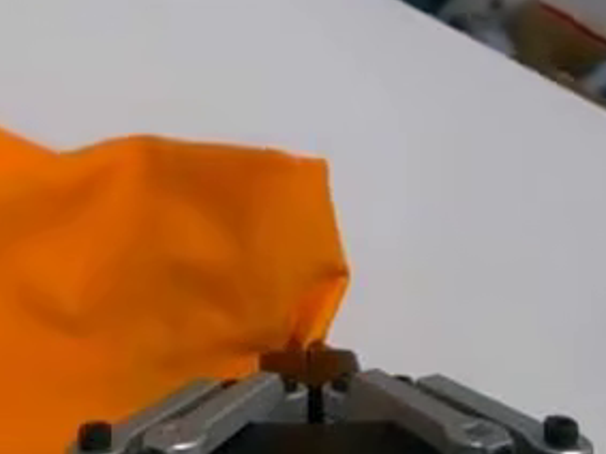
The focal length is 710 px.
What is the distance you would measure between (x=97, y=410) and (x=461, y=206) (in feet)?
0.940

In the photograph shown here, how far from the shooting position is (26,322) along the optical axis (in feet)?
0.902

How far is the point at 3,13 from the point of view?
1.165ft

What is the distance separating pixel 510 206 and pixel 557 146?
5.01 inches

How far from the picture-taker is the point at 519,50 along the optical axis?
214.4 cm

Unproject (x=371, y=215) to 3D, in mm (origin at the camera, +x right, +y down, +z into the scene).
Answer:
(40, -7, 420)

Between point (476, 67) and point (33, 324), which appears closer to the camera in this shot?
point (33, 324)

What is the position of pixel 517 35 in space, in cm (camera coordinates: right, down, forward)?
(67.0, -60.1, 220.6)

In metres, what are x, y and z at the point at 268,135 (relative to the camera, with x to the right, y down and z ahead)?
(-0.020, -0.053, 0.410)

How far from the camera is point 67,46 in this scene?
366mm

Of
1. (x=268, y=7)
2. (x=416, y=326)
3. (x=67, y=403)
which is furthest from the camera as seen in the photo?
(x=268, y=7)

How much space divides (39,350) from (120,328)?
0.032 m

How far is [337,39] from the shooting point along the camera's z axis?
1.685ft

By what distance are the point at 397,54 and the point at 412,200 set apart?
0.152 meters

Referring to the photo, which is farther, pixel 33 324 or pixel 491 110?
pixel 491 110

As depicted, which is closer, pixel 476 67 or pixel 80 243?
pixel 80 243

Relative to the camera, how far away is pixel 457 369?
0.385 metres

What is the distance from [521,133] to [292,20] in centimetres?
21.5

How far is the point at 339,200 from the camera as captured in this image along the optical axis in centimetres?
41.3

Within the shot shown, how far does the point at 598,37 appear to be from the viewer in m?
2.249

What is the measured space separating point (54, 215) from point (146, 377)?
7.7cm

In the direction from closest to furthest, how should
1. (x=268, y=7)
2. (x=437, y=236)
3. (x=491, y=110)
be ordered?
(x=437, y=236) < (x=268, y=7) < (x=491, y=110)

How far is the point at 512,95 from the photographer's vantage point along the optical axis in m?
0.611
